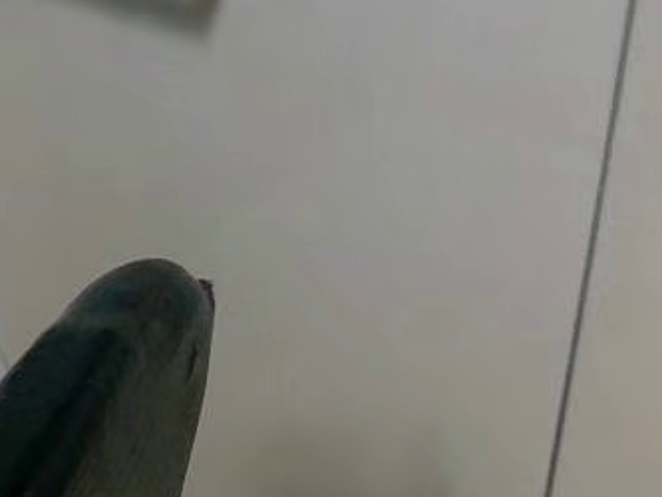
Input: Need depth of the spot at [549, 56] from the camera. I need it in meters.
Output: That's 0.292 m.
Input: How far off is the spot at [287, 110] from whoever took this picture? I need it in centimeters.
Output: Looks like 39.5 cm.
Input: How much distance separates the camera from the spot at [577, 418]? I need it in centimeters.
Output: Approximately 39.4 cm.
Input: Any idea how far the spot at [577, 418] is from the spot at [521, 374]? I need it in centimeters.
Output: Roughly 3.5 cm.
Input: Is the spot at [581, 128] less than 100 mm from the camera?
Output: No.
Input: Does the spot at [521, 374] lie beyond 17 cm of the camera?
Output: Yes.
